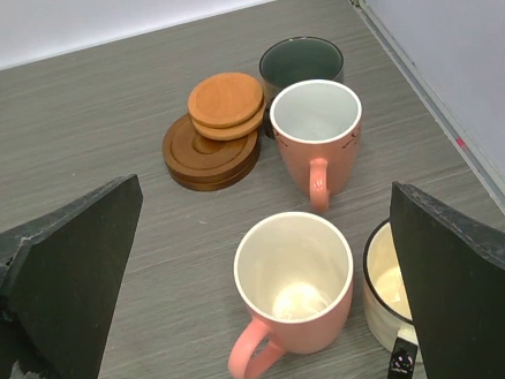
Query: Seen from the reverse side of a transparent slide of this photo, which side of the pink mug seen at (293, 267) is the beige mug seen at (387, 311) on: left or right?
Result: left
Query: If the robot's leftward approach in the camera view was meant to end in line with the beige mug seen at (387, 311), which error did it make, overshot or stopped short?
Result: overshot
